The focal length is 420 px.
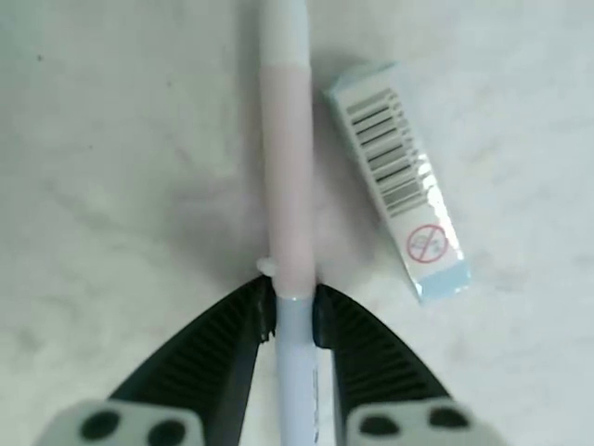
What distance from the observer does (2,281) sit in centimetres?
11.3

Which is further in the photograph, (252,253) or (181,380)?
(252,253)

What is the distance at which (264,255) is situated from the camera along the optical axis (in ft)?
0.373

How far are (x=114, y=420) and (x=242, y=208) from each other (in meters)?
0.056

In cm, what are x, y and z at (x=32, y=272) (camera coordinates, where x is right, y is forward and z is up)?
(-7.3, 11.3, -1.3)

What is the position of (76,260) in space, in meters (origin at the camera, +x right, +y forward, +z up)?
(-0.061, 0.112, -0.010)

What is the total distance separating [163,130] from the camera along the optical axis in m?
0.102

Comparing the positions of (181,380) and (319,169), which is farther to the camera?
(319,169)

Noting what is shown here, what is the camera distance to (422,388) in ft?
0.281

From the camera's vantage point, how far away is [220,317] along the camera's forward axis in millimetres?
106

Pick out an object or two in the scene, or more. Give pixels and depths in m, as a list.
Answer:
- small barcoded box [401, 177]: 0.098 m

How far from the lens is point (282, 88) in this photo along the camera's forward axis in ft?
0.309

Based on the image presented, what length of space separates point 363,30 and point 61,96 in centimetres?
7.2

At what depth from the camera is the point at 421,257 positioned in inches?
4.16

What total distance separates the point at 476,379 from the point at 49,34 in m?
0.149

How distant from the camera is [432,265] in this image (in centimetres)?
10.7

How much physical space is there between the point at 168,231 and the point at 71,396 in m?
0.063
